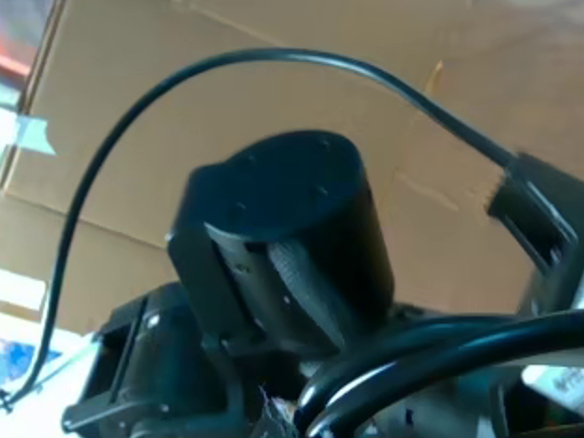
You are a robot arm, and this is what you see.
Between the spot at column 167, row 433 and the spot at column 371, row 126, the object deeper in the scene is the spot at column 371, row 126.
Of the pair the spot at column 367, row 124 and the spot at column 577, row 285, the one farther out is the spot at column 367, row 124.
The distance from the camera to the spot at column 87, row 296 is 101.0cm.
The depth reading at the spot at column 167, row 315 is 27.1cm.
